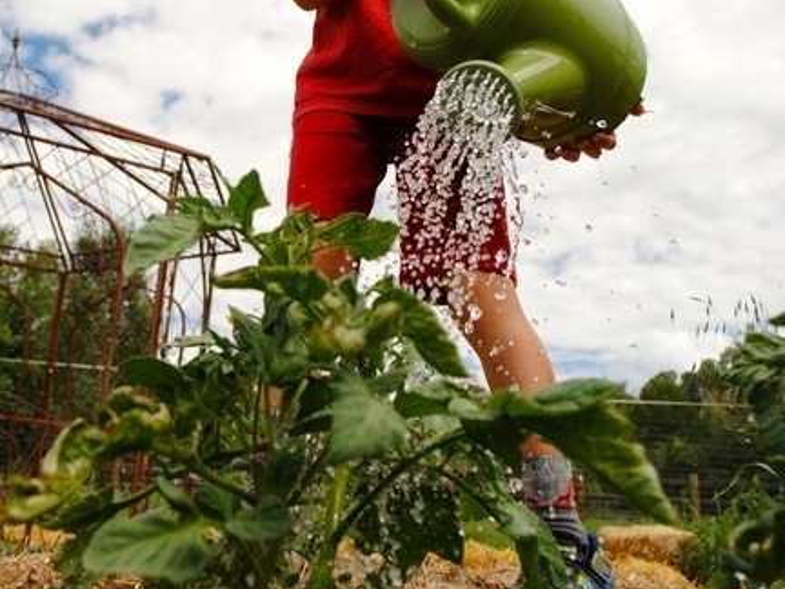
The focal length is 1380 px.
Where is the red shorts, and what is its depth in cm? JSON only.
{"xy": [355, 180], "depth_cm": 175.8}
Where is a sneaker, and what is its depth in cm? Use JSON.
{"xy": [578, 584], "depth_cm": 153.5}
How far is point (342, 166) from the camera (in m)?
1.758
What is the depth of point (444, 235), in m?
1.743
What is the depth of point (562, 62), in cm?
154.3
